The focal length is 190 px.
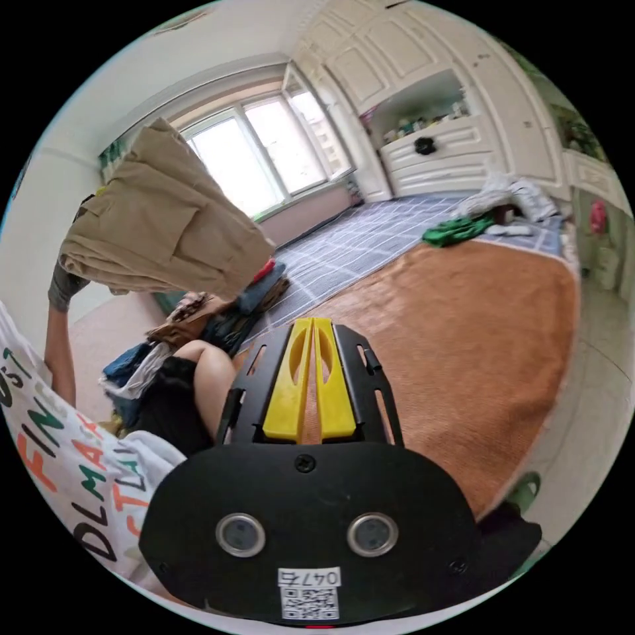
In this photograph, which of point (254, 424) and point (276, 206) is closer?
point (254, 424)

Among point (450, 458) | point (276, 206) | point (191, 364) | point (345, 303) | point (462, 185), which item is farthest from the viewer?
point (276, 206)

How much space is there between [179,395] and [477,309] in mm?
657

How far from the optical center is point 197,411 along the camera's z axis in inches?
12.07

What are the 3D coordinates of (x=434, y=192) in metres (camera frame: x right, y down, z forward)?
(0.882, -1.014, 1.055)

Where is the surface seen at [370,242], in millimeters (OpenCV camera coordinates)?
(269, -436, 917)

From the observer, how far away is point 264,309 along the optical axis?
2.554 feet

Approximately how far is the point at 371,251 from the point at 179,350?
2.751ft

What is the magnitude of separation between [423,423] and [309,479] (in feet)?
0.848

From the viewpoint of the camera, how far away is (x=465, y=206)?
0.615 meters

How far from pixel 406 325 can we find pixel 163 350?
72.5 centimetres

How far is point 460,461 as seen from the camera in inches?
6.22

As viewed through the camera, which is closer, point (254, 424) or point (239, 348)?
point (254, 424)

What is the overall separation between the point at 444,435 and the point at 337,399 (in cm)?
23.9

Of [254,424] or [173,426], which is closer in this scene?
[254,424]

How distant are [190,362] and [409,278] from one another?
0.639 metres

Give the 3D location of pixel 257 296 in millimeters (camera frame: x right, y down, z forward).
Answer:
(-252, -112, 721)

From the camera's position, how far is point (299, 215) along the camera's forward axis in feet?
5.834

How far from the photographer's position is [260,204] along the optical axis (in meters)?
1.864

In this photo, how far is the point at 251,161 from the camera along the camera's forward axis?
1.579 m

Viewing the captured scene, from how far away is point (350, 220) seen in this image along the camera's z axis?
1603 mm

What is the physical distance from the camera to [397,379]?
0.996 feet

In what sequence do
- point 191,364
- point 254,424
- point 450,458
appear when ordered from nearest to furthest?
point 254,424
point 450,458
point 191,364
